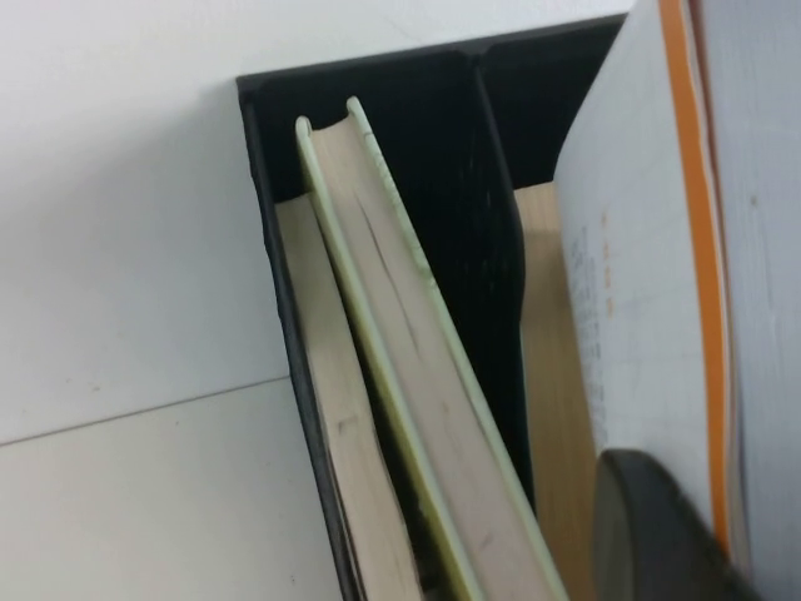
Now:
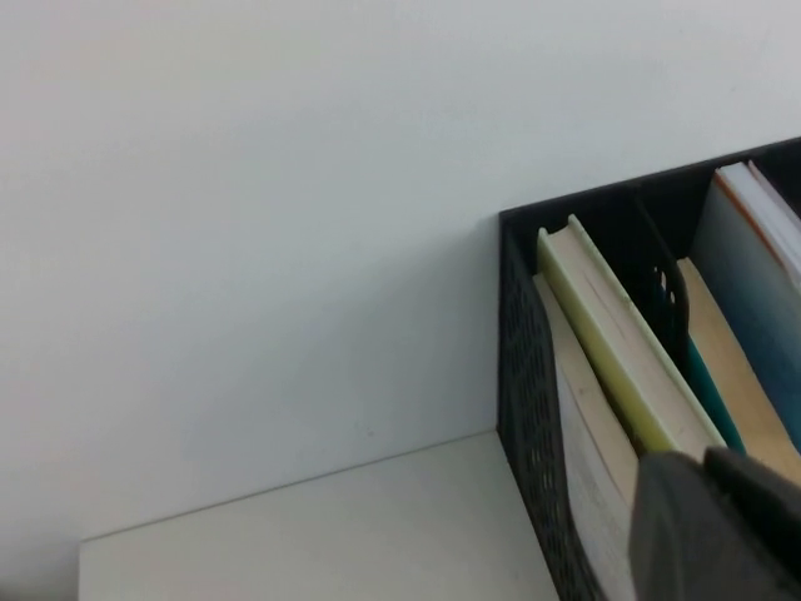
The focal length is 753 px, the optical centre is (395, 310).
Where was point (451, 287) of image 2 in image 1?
[169, 201]
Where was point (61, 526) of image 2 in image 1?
out of view
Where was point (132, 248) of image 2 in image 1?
out of view
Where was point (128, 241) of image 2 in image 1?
out of view
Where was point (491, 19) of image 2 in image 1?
out of view
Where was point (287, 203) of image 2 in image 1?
out of view
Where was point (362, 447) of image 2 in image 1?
[84, 408]
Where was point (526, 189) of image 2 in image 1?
[277, 41]
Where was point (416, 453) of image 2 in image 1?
[177, 407]
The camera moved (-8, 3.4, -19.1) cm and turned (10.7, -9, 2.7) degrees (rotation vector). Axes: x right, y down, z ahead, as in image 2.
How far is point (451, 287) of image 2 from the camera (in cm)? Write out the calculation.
Same point in image 1: (169, 201)
Lens distortion: small
Without the rotation = (169, 201) rotated by (-10.7, 9, -2.7) degrees = (293, 351)
Parallax in x = 293 − 451 = -158 px
Pixels from centre = 293 − 395 = -102 px
Depth = (focal length × move right − pixels from centre × move ahead) / parallax = (753 × (-8) − (-102) × (-19.1)) / (-158) = (-6024 − 1948.2) / (-158) = -7972.2 / (-158) = 50.5 cm
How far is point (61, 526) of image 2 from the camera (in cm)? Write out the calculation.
Same point in image 1: out of view, so can't triangulate
Estimated depth ≈ 62.2 cm
